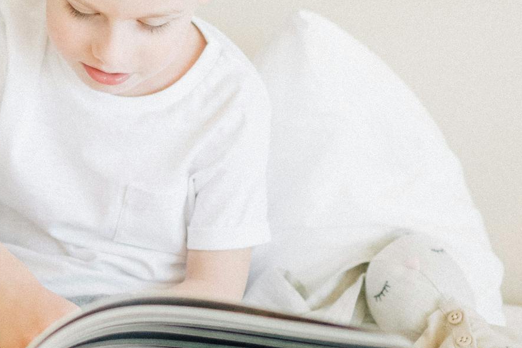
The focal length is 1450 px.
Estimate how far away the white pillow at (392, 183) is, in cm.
140.9
